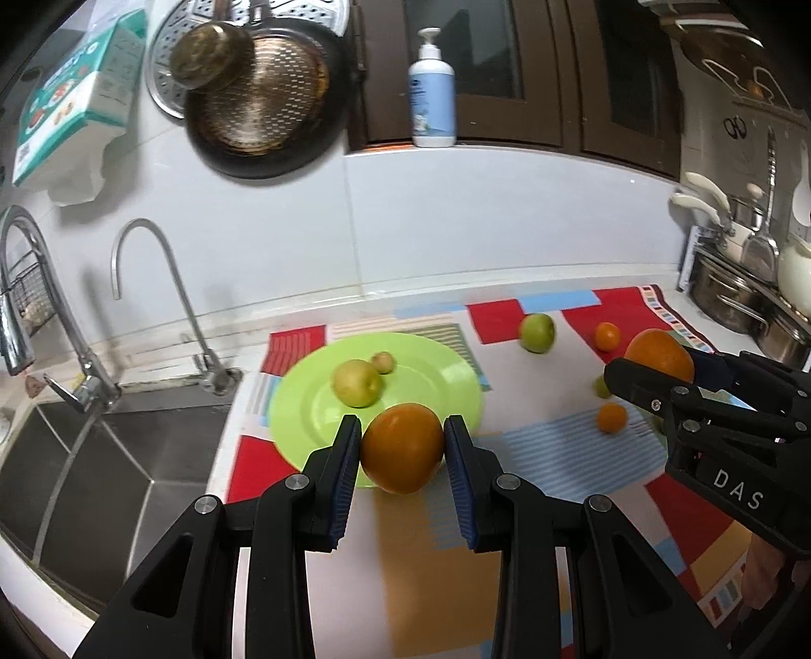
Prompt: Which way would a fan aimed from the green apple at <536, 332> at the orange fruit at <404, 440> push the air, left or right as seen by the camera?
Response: Left

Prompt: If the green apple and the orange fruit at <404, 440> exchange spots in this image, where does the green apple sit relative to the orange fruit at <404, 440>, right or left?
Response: Left

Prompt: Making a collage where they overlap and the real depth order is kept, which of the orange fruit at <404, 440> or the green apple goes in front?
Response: The orange fruit

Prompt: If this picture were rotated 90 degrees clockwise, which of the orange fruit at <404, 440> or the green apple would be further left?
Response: The orange fruit

